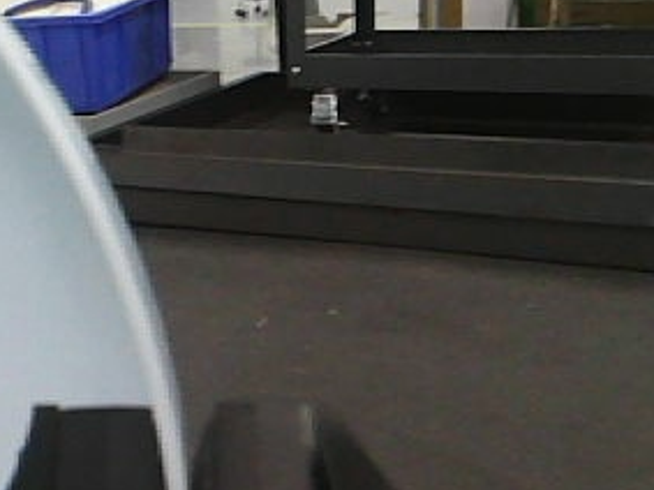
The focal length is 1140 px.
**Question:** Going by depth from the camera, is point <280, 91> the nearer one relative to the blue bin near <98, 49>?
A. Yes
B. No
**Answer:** B

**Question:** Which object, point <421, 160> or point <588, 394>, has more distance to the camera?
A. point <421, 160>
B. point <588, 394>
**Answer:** A

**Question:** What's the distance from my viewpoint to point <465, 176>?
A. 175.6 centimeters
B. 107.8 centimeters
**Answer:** B

